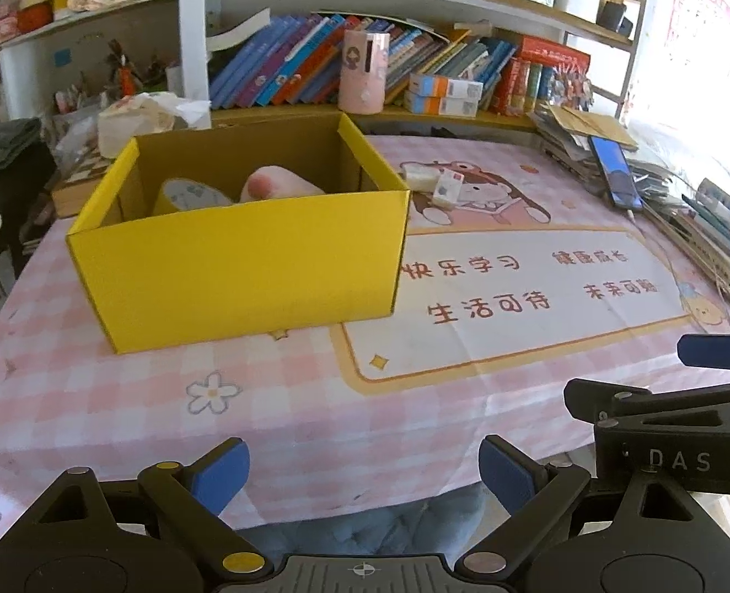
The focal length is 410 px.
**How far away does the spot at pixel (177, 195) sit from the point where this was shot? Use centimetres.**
The camera is 37.1cm from the spot at pixel (177, 195).

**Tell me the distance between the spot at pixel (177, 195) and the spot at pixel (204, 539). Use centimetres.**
The distance is about 37.7cm.

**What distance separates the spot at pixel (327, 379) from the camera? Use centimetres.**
Maybe 29.6cm.

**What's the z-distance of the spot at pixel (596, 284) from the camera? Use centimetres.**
Looks like 42.8cm.

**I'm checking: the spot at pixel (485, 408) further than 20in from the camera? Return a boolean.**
false

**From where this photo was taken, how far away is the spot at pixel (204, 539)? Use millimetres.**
About 60mm.

